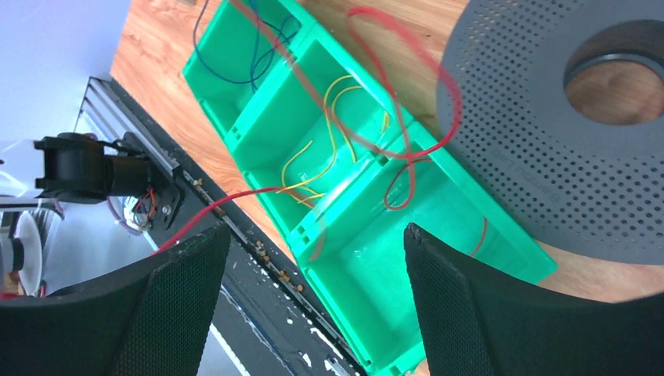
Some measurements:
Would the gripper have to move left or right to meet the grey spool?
Right
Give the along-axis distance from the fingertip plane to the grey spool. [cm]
4.6 cm
